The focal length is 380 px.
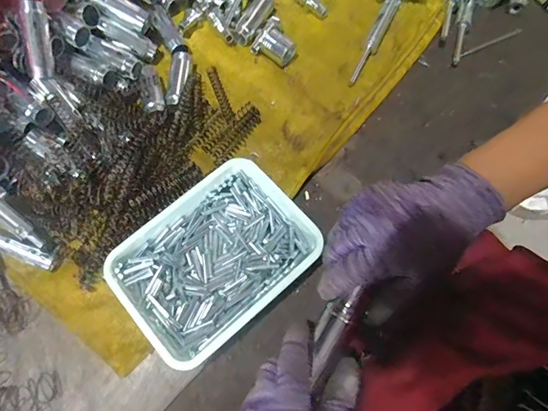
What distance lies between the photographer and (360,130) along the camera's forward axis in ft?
1.445

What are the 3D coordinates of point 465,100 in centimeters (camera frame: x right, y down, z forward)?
(22.1, -12.2, 46.0)

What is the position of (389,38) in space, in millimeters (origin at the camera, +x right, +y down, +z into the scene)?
(141, -204, 480)

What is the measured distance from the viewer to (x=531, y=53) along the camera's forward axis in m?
0.481

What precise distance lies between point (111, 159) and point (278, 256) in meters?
0.198

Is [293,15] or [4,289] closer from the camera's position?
[4,289]

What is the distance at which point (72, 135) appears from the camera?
14.95 inches

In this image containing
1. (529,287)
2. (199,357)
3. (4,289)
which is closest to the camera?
(529,287)

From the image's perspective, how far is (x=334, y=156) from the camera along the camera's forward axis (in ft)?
1.367

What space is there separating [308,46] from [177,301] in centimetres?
33.9

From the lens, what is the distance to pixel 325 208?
411mm

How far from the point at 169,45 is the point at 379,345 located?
39.0cm

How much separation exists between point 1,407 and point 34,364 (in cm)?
4.0

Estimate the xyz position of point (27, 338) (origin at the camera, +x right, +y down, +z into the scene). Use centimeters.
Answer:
(-23.4, 12.6, 35.1)

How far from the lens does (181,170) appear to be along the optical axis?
0.399 meters

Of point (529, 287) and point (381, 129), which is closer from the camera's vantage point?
point (529, 287)

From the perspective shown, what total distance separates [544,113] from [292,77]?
0.822ft

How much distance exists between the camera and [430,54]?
48.0cm

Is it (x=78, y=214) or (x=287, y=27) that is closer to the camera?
(x=78, y=214)

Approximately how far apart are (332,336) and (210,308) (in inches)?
4.68

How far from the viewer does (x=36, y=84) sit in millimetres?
371

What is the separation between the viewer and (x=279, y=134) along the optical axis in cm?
43.6

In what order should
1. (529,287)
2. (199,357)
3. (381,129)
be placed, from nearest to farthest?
(529,287), (199,357), (381,129)
